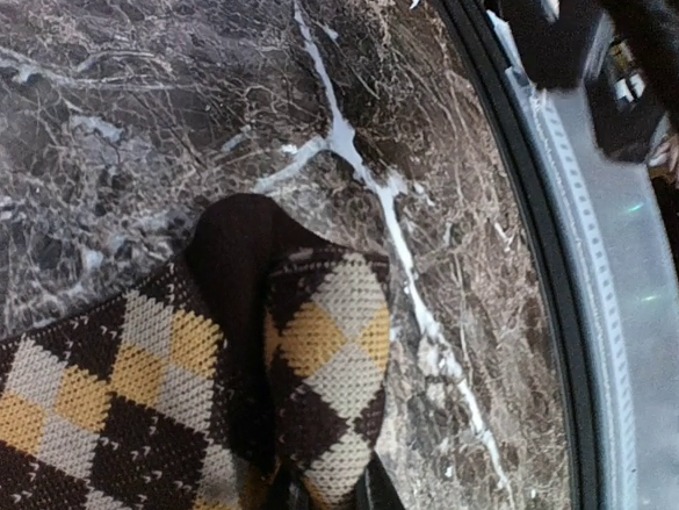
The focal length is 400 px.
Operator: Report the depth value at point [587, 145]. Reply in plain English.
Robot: Point [587, 145] sits about 31.7 centimeters away.
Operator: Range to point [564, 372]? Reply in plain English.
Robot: About 19.4 centimeters.
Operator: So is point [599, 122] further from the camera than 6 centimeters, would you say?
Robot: yep
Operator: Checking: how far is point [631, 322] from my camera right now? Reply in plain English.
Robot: It's roughly 27.9 centimeters from the lens.
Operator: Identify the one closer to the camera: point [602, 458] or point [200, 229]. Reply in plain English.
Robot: That's point [200, 229].
